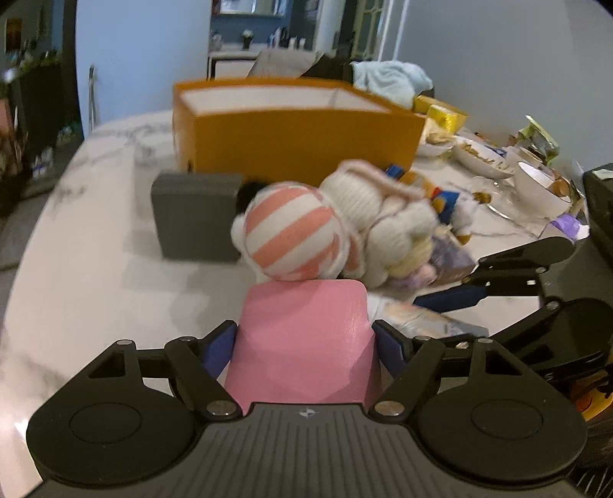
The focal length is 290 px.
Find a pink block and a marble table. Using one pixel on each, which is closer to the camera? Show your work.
Pink block: at (306, 336), depth ≈ 12.2 cm
Marble table: at (95, 268), depth ≈ 21.8 cm
Comparison: 12.2 < 21.8
Closer to the camera: pink block
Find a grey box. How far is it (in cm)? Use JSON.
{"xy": [195, 217], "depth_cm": 21.7}
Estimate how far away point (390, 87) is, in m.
0.791
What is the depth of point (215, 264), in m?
0.247
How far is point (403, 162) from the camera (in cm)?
36.4
